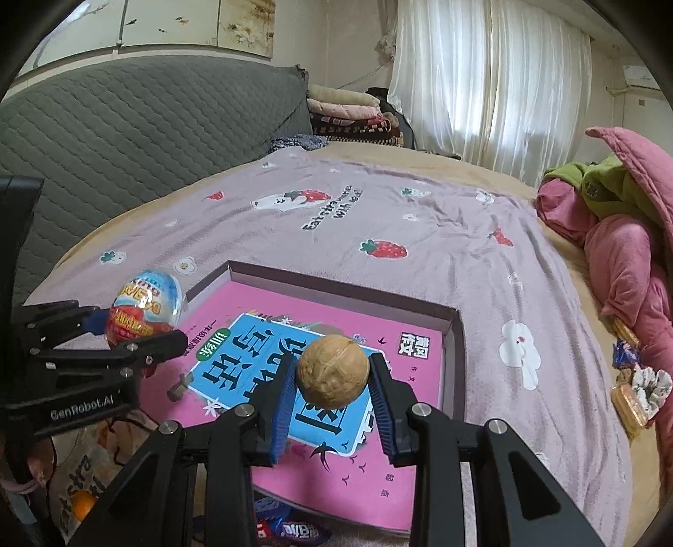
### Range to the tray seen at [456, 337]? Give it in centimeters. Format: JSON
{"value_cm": 24.3}

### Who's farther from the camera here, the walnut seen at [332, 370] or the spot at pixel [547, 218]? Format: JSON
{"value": "spot at pixel [547, 218]"}

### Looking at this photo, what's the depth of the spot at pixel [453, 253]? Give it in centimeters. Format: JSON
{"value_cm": 41.1}

